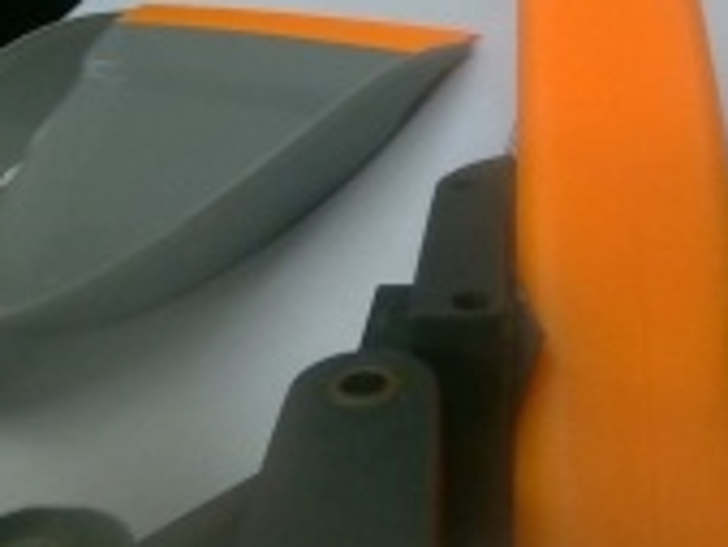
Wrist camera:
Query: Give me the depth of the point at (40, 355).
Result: About 27.6 cm.
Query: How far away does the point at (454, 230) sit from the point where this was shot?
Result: About 9.1 cm.
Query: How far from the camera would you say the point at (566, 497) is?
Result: About 7.3 cm.
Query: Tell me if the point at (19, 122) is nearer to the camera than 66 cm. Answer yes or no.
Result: Yes.
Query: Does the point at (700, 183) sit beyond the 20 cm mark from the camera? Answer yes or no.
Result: No.
